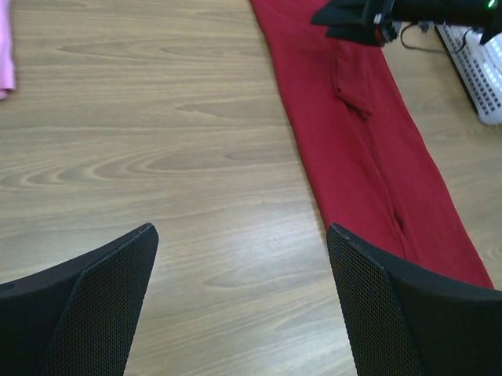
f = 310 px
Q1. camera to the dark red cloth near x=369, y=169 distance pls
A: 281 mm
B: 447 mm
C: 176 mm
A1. B

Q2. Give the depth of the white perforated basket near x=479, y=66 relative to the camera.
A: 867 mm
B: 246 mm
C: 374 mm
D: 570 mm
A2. D

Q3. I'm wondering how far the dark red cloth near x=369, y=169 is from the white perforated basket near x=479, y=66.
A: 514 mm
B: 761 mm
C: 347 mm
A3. C

